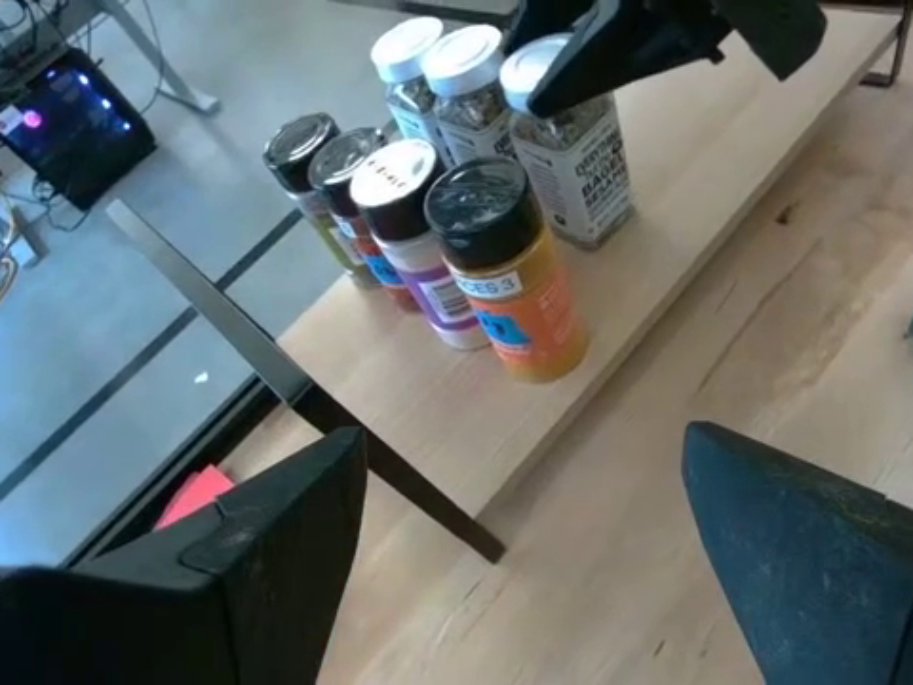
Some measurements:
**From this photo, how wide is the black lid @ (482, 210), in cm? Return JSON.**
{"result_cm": 3.8}

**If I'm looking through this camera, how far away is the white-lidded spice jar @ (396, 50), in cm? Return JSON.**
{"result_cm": 34.0}

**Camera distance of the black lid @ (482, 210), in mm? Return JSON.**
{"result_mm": 236}

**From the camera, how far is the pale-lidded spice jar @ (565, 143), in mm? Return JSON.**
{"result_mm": 287}

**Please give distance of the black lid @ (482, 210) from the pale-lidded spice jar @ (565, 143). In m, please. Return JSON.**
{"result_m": 0.078}

